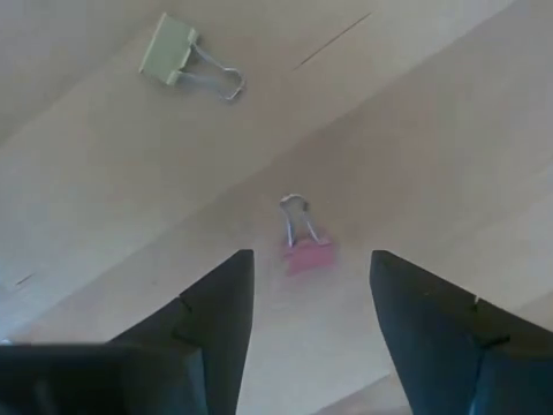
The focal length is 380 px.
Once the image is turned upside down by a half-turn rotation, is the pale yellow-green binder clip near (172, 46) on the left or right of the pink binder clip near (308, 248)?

right

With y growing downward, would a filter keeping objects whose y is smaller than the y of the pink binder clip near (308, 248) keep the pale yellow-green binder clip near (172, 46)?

yes

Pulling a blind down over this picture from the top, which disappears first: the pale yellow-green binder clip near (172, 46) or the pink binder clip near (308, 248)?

the pale yellow-green binder clip

